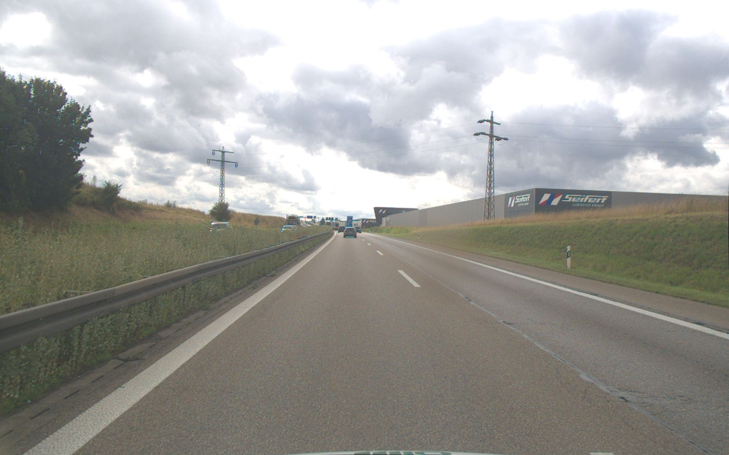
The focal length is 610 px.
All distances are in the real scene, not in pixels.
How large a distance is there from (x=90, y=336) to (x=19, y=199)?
126ft

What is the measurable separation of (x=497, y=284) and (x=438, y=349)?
937 cm

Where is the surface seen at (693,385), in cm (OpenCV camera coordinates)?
(320, 153, 607)

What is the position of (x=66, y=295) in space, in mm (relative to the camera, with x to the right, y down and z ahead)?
(-3189, 715, 6434)

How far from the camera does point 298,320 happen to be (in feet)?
32.6

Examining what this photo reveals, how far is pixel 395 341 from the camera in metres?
8.30

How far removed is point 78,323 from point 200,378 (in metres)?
1.33

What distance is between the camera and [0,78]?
3932 centimetres

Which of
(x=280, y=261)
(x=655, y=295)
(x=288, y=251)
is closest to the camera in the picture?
(x=655, y=295)

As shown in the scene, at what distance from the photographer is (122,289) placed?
7.27 meters

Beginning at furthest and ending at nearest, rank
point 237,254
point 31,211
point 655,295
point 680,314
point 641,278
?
point 31,211
point 641,278
point 237,254
point 655,295
point 680,314

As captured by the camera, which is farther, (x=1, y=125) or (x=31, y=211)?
(x=31, y=211)

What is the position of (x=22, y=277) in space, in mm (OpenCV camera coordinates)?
(-3822, 567, 6745)

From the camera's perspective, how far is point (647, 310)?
11.8 meters

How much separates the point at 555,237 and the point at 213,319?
2811 centimetres

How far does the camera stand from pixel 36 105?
128 feet

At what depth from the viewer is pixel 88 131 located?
42955 millimetres

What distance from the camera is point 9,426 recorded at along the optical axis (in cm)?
478

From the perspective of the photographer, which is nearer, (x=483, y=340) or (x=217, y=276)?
(x=483, y=340)

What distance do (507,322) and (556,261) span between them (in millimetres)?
20086

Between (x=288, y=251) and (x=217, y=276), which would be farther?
(x=288, y=251)

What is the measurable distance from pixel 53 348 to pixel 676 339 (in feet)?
25.7

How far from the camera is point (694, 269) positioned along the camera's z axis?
1909cm
